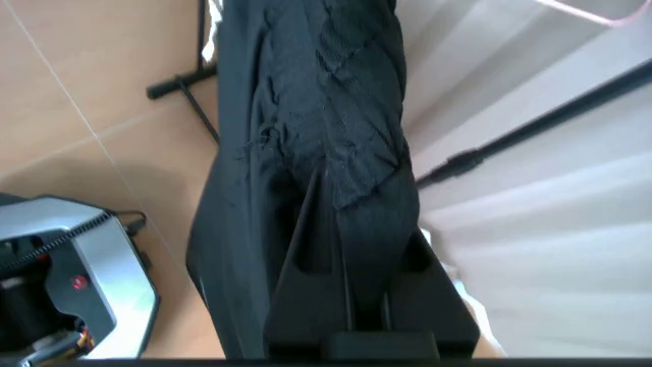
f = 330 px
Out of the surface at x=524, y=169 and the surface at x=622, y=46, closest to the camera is the surface at x=622, y=46.
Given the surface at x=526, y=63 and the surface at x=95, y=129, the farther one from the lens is the surface at x=95, y=129.
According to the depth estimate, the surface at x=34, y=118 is one thousand five millimetres from the camera.
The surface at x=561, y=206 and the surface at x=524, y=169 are one hundred thirty-six millimetres apart.
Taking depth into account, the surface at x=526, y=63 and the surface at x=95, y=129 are one thousand three hundred four millimetres apart.
